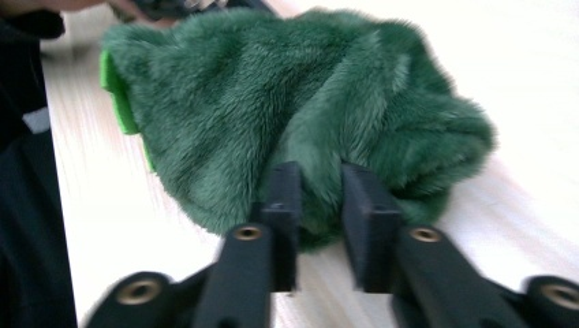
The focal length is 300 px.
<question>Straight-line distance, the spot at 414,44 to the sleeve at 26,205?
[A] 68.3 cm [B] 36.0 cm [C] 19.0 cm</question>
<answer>[B]</answer>
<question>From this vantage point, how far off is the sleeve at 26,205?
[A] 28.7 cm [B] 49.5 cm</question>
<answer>[A]</answer>
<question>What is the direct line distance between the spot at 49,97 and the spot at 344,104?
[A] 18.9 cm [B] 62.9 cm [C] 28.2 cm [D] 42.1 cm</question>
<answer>[C]</answer>
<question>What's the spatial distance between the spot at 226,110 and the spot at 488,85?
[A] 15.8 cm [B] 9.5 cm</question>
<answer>[A]</answer>
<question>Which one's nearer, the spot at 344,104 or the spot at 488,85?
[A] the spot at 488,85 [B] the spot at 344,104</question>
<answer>[B]</answer>
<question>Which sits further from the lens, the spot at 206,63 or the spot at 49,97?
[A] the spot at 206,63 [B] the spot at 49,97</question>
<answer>[B]</answer>
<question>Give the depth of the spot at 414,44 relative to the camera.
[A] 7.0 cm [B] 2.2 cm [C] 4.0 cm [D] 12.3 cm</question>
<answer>[D]</answer>
